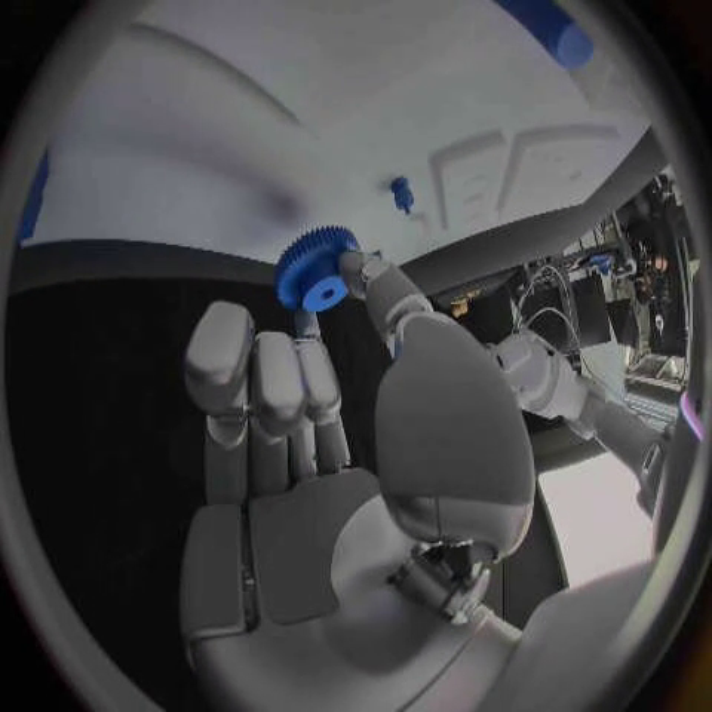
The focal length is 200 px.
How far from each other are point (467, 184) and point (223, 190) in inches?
6.90

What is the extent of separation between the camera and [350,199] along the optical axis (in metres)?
0.132

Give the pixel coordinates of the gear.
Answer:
(313, 270)

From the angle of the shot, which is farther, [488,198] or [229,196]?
[488,198]

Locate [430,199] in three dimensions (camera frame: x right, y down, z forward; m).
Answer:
(0.071, -0.110, 0.147)

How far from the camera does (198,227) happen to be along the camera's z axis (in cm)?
10.2

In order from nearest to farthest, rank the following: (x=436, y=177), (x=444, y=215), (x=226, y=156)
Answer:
(x=226, y=156), (x=436, y=177), (x=444, y=215)

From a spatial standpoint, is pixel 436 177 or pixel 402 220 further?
pixel 402 220

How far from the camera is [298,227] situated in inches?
5.78

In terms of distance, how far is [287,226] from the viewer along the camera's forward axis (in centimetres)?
14.1

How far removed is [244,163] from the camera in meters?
0.077

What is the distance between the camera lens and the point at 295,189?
0.355 ft

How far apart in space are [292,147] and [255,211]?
0.049 meters

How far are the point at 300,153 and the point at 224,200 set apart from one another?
5.2 centimetres

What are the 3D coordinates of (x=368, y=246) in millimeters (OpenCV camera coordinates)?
(21, -98, 211)

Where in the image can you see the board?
(297, 134)

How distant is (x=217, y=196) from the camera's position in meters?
0.088

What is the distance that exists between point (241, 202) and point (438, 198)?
0.513ft

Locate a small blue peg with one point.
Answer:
(402, 192)

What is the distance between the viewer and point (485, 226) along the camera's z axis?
201mm
